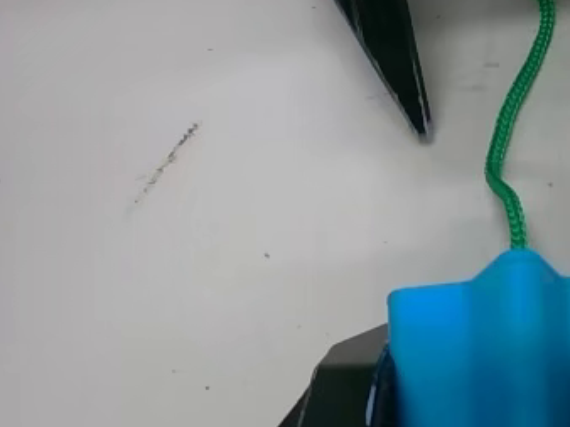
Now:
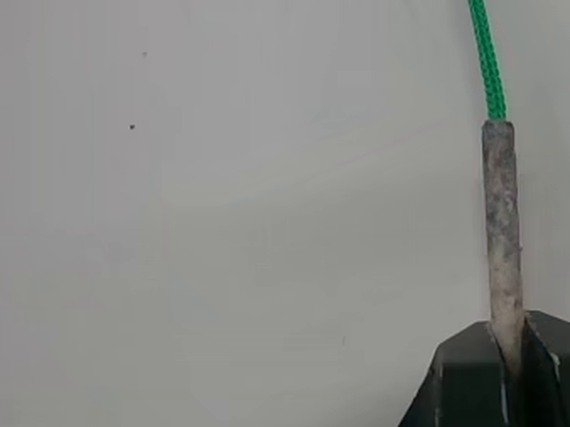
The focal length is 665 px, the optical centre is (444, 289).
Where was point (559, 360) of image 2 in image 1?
on the gripper
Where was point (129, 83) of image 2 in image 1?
[184, 421]
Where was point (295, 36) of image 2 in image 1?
hidden
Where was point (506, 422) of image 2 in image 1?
on the gripper
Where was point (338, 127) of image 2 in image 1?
out of view
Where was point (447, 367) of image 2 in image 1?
on the gripper
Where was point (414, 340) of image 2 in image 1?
out of view
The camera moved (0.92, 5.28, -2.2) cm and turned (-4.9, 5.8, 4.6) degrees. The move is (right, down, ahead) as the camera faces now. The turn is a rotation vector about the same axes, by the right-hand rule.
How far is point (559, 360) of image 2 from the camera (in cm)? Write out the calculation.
Same point in image 1: it moves with the camera, so can't triangulate
Depth ≈ 7.6 cm
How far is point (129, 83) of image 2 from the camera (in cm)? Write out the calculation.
Same point in image 1: (184, 421)
Lens distortion: small
Without the rotation = (184, 421) rotated by (4.9, -5.8, -4.6) degrees = (117, 391)
Parallax in y = 391 − 83 = 308 px
Pixels from centre = 391 − 289 = 102 px
Depth = (focal length × move down − pixels from centre × move ahead) ÷ parallax = (665 × 5.28 − 102 × (-2.2)) ÷ 308 = (3511.2 − (-224.4)) ÷ 308 = 3735.6 ÷ 308 = 12.1 cm
